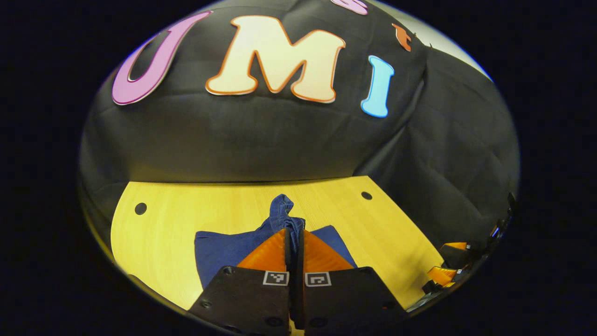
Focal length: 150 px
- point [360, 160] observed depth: 0.632 meters.
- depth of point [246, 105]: 0.315 meters.
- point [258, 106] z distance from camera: 0.327 meters.
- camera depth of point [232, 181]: 0.482 meters.
